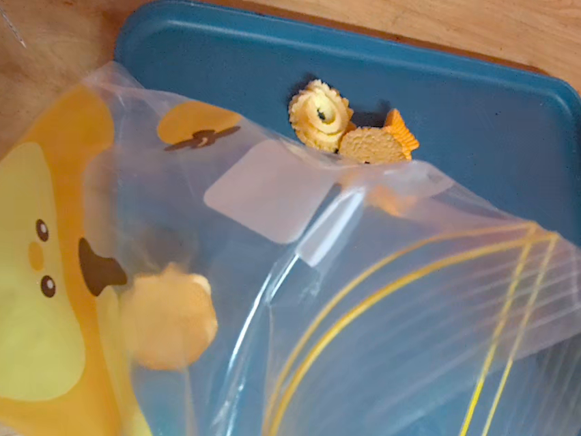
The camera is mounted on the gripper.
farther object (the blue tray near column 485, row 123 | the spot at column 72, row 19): blue tray near column 485, row 123
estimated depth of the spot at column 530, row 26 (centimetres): 40.4
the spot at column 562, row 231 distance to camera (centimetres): 37.4
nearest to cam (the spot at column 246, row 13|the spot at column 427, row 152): spot at column 246, row 13
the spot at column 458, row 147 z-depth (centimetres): 32.9
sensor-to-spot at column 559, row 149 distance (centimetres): 39.0
